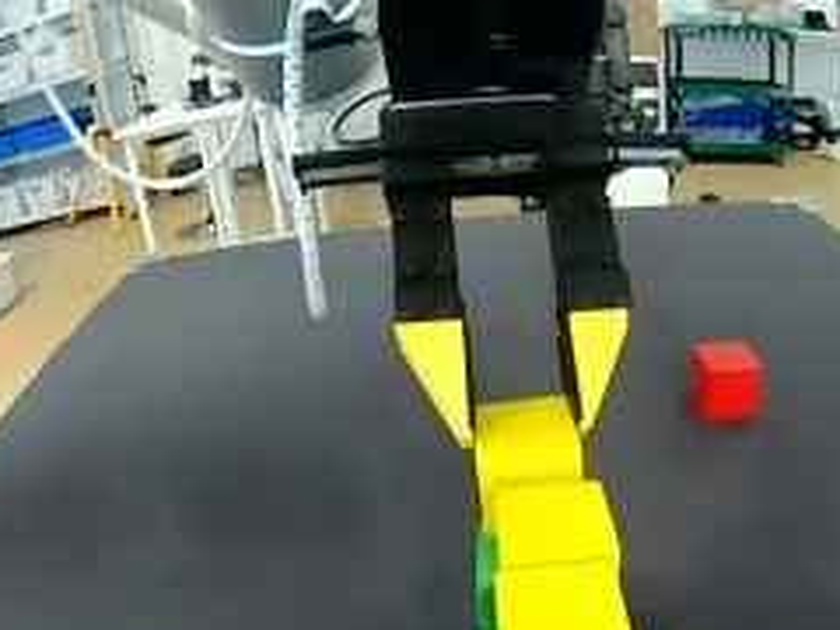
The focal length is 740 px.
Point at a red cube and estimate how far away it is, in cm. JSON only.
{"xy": [722, 369], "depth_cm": 36.7}
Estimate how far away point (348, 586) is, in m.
0.300
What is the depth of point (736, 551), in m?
0.295
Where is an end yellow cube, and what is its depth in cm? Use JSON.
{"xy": [523, 439], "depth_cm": 21.9}
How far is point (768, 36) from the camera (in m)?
3.600
